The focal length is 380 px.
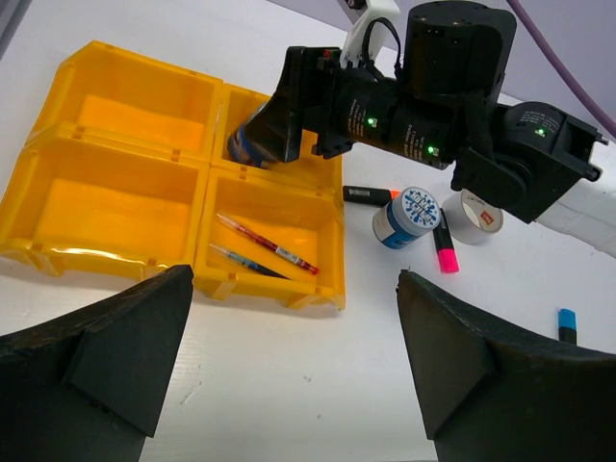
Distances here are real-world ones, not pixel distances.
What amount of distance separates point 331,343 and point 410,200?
0.679ft

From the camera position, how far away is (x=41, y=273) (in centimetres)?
36.1

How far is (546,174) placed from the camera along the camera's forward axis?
0.257 meters

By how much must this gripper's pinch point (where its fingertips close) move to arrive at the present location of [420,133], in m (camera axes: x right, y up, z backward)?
(0.094, 0.096, -0.146)

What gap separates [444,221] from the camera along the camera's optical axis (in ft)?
1.900

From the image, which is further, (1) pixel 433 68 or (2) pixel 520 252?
(2) pixel 520 252

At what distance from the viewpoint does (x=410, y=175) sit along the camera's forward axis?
0.609 m

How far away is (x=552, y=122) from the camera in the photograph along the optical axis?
26.8cm

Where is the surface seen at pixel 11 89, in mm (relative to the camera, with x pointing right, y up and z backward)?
(-335, 164, -421)

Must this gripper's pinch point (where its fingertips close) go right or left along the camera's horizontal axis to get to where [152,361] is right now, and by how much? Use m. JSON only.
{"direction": "left", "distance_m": 0.041}

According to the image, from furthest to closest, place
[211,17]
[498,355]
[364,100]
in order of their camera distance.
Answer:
[211,17]
[364,100]
[498,355]

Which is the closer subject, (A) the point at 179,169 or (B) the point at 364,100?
(B) the point at 364,100

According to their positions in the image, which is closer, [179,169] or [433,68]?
[433,68]

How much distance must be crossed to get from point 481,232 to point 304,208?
11.60 inches

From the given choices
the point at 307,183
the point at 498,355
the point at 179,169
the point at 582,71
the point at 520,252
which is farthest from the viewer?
the point at 582,71

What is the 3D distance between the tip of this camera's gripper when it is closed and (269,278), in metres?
0.221

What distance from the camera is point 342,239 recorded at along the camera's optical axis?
46.7 centimetres

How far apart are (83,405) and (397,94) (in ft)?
0.958

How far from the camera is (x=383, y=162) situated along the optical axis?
0.598m

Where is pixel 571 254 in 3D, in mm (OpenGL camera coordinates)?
(484, -37, -688)

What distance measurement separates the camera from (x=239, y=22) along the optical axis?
60.2 cm

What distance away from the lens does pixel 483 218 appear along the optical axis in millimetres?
619

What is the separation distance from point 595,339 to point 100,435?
761 mm

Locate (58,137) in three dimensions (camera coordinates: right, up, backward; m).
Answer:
(-0.229, 0.089, -0.343)

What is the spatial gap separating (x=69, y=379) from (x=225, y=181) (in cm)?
33.4

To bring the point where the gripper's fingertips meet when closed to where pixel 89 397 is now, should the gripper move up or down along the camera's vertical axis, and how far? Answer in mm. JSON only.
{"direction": "down", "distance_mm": 19}

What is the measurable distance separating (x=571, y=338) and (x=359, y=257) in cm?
37.4
